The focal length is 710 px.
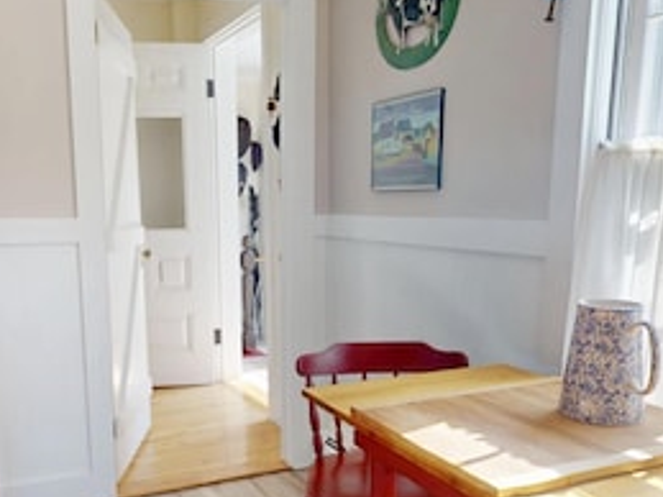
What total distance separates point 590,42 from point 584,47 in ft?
0.05

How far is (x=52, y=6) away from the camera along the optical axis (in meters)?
2.55

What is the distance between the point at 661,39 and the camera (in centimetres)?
169

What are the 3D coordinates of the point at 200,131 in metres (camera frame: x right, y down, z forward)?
(-0.75, -0.64, 4.22)

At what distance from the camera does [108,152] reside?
2.91 m

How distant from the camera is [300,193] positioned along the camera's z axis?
3.01m

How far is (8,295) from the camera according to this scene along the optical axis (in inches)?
99.6

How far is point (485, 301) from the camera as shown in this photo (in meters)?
2.12

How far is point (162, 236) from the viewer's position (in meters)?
4.30

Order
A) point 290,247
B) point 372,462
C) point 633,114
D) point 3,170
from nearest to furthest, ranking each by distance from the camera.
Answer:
point 372,462 → point 633,114 → point 3,170 → point 290,247

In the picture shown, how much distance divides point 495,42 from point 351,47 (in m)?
0.88

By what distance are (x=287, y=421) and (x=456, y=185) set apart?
1408 mm

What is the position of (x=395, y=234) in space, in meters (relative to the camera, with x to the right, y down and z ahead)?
(0.22, -0.03, 2.54)

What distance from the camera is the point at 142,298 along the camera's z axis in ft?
11.2

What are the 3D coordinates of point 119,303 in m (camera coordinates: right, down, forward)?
(-0.91, 0.25, 3.03)

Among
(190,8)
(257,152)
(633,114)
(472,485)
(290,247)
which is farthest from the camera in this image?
(257,152)

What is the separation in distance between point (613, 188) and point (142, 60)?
10.2 feet

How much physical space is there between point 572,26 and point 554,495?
119 centimetres

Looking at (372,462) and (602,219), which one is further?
(602,219)

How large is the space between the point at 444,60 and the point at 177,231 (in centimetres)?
244

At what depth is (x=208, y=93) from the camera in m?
4.18

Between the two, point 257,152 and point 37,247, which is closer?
point 37,247
